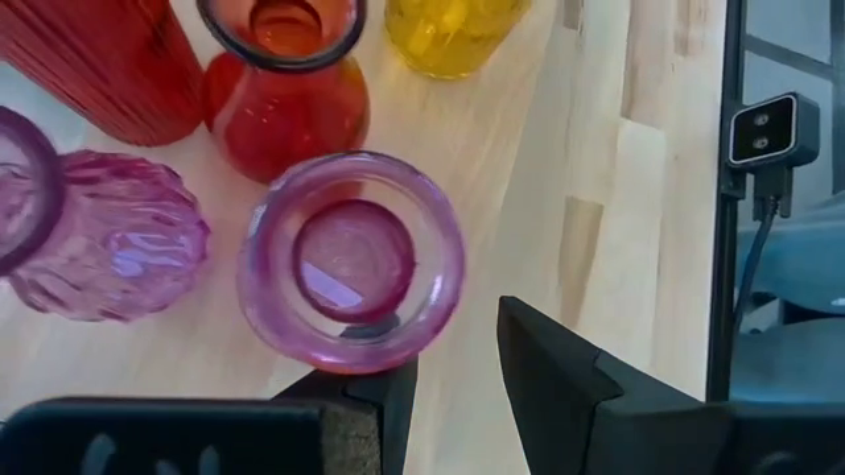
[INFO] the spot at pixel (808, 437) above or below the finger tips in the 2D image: below
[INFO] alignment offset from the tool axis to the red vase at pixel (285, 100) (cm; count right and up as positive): [-5.9, 5.1]
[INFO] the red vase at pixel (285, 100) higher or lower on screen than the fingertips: higher
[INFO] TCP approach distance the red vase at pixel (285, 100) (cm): 6.0
